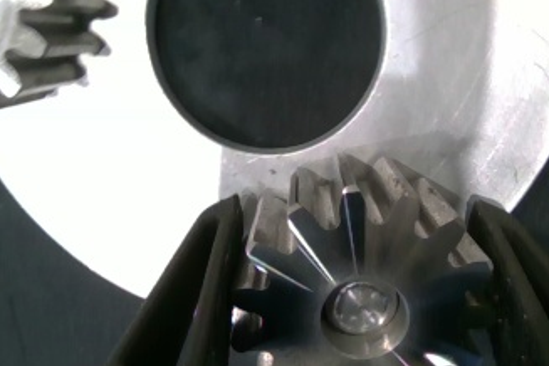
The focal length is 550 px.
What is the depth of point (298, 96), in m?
0.125
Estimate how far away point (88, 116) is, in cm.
12.4
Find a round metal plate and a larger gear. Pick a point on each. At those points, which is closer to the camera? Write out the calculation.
Round metal plate: pixel (113, 173), depth ≈ 12.8 cm
Larger gear: pixel (366, 276), depth ≈ 9.8 cm
Depths: 9.8 < 12.8
Closer: larger gear
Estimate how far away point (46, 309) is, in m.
0.146
